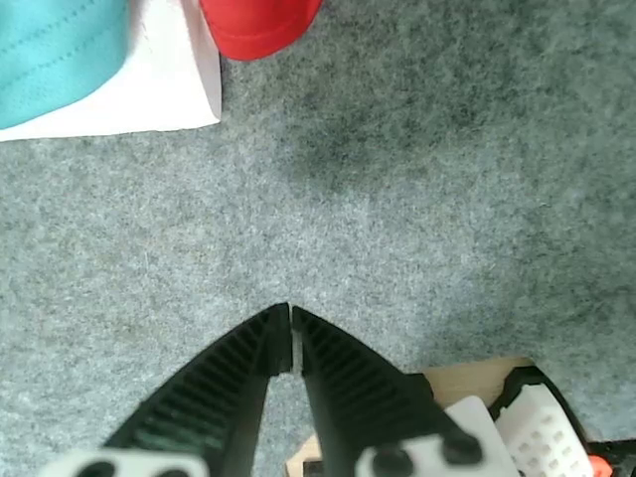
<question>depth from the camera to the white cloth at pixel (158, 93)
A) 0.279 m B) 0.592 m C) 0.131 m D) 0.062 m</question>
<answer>C</answer>
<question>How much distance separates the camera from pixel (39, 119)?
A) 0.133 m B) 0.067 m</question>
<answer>A</answer>
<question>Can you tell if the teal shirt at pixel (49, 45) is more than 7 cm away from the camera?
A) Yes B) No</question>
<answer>A</answer>
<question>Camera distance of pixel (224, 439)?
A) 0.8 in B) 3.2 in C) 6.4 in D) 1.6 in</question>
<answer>B</answer>
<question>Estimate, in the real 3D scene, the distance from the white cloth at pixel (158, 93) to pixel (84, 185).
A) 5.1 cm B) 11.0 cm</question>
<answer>A</answer>
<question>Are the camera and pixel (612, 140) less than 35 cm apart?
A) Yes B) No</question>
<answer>A</answer>
